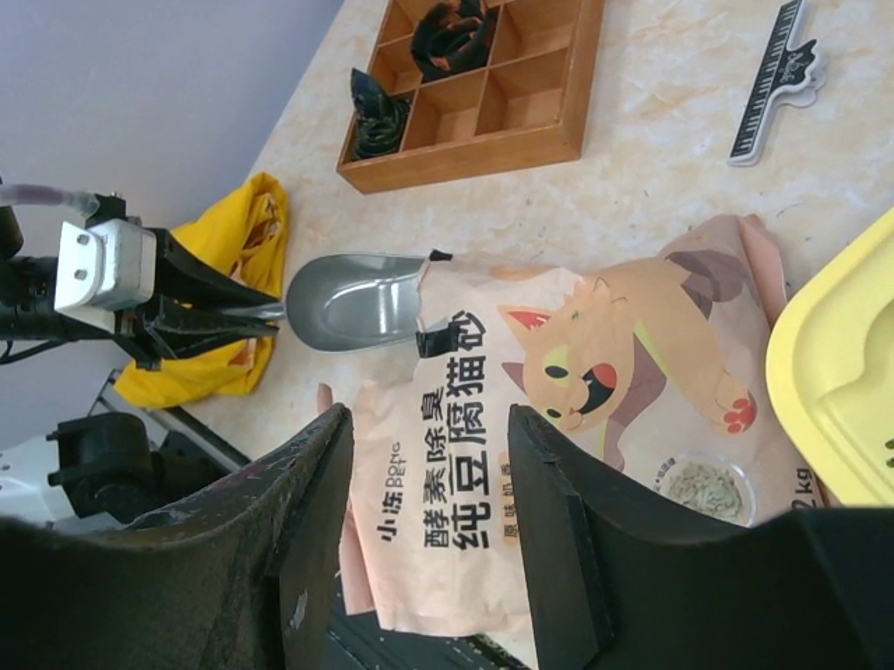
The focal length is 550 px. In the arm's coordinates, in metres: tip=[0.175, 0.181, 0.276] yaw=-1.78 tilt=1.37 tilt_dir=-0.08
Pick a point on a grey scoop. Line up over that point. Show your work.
Grey scoop: at (349, 300)
Going straight down, the gripper lands at: (646, 529)
Gap right in the image ≈ -0.191 m
Gap up in the image ≈ 0.181 m
Image right, in the arm's axes = (cos(yaw), sin(yaw)) = (cos(-1.78), sin(-1.78)) = (-0.208, -0.978)
Image up, in the arm's axes = (-sin(yaw), cos(yaw)) = (0.978, -0.208)
Move = gap right · image right + gap up · image up = -0.191 · (-0.208, -0.978) + 0.181 · (0.978, -0.208) = (0.217, 0.149) m
Target = tip + move = (0.175, 0.181) + (0.217, 0.149) = (0.392, 0.330) m
Distance to move = √(0.217² + 0.149²) = 0.263 m
Lined up to begin with (within 0.02 m)? 0.263 ≥ 0.02, so no
